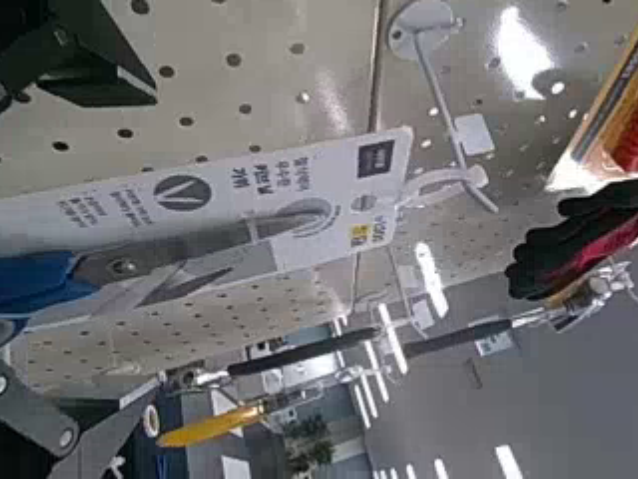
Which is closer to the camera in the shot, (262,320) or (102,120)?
(102,120)

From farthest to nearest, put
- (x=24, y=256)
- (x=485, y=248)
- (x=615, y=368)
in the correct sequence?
(x=615, y=368), (x=485, y=248), (x=24, y=256)

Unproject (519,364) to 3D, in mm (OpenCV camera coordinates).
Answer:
(1245, 777, 2573)

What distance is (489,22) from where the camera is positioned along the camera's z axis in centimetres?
21.1

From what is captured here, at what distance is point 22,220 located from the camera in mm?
134

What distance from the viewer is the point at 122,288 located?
0.562 ft

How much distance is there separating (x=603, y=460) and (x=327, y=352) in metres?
2.287

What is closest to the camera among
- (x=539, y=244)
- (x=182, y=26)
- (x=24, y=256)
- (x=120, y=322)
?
(x=24, y=256)

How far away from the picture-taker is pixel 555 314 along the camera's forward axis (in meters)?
0.502

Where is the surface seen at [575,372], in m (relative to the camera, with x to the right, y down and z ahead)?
(1.292, 0.672, 2.060)

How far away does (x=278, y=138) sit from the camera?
244mm

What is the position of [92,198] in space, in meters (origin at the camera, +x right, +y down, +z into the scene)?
(-0.066, -0.012, 0.133)

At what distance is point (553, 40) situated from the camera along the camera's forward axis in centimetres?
23.3

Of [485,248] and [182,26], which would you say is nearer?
[182,26]

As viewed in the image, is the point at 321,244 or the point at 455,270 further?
the point at 455,270

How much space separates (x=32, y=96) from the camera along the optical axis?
0.188 m

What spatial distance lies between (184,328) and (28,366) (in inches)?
5.22

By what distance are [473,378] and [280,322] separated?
312.2 centimetres

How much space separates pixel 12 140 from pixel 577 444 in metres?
2.610

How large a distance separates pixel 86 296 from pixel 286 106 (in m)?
0.127

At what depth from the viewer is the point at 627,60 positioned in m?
0.151

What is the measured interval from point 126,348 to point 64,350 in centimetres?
5.2

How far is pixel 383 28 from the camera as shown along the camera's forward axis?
0.201 metres
